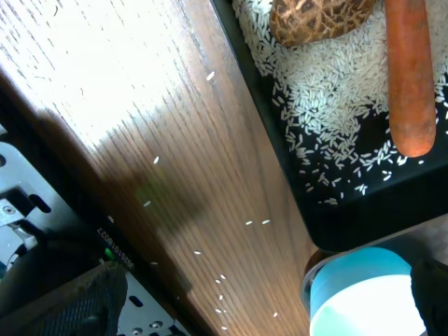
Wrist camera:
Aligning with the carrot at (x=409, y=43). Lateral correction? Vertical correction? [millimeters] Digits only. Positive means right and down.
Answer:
(80, -61)
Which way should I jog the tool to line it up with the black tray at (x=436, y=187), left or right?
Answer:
right
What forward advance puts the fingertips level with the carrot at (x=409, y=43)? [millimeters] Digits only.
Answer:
113
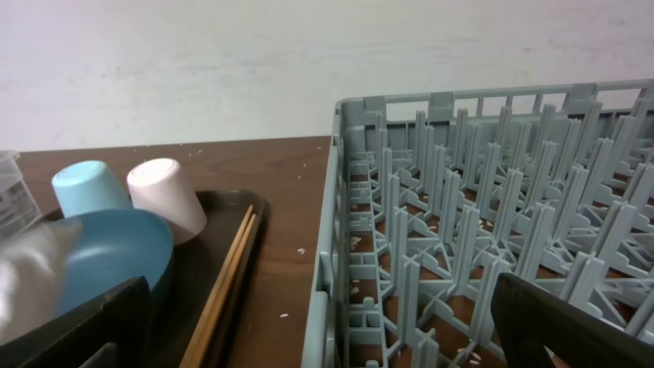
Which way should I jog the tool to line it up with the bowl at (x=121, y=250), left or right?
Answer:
left
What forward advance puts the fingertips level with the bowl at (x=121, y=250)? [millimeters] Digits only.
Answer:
221
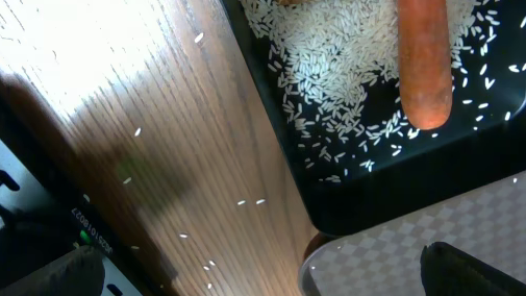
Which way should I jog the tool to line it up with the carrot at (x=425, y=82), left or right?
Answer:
right
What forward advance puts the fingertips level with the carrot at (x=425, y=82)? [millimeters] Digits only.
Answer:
115
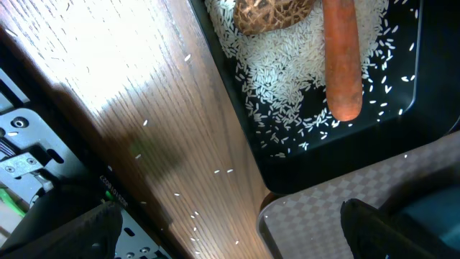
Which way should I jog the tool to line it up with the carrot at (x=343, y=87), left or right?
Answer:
right
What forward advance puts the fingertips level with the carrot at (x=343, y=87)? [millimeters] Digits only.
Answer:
114
